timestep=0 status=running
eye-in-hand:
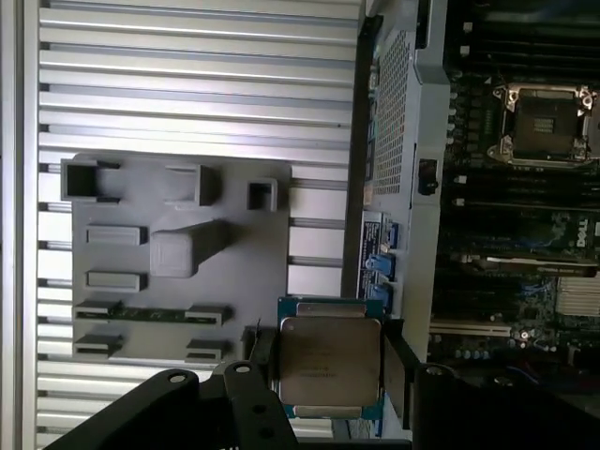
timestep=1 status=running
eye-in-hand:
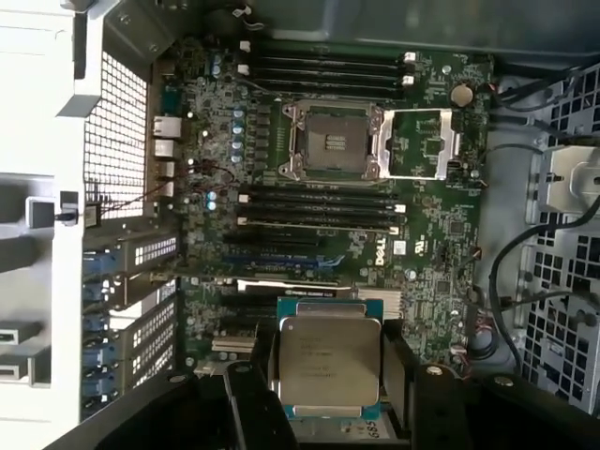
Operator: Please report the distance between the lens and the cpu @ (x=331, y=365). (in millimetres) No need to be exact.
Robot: 156
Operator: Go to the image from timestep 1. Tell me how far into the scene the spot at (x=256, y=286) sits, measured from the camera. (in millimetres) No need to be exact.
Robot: 291
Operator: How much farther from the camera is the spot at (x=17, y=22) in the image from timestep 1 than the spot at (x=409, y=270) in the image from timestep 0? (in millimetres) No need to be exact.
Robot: 153
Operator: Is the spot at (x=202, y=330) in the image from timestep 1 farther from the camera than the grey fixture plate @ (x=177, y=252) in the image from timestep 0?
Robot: yes
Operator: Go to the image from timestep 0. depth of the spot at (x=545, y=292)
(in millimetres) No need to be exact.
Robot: 362
